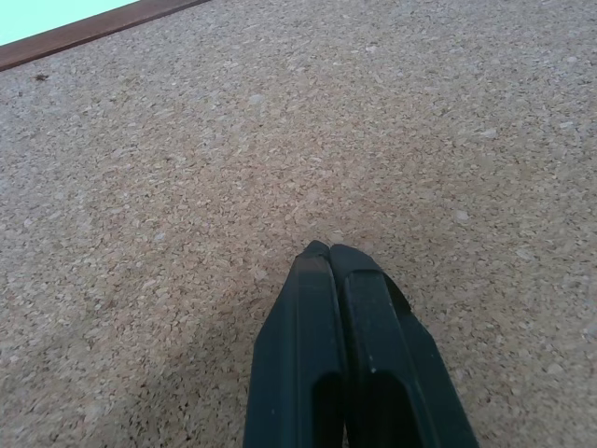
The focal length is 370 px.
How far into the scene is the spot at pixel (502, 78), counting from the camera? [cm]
13.3 centimetres

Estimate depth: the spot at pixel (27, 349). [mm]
97 millimetres

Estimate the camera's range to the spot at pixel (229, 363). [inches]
3.6 inches

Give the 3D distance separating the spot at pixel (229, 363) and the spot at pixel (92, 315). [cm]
4.2 centimetres

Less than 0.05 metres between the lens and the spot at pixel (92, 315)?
no

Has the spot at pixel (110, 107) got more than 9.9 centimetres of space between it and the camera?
yes

